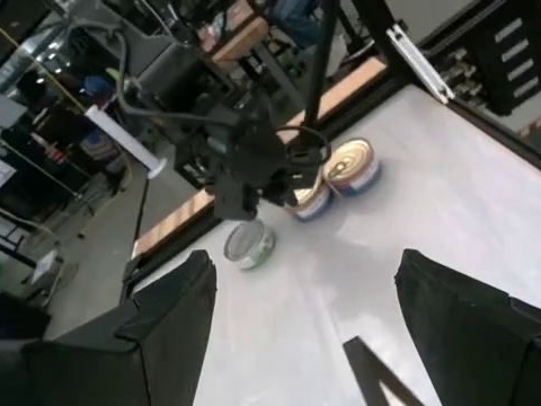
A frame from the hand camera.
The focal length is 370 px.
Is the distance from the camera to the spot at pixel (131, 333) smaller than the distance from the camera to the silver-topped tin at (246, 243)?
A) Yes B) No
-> A) Yes
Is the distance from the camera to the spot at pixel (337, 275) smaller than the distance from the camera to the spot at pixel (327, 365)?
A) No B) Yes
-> A) No
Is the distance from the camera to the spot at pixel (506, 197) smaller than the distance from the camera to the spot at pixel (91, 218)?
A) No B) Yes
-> B) Yes
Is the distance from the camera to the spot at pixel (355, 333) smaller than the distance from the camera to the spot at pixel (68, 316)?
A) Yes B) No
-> A) Yes
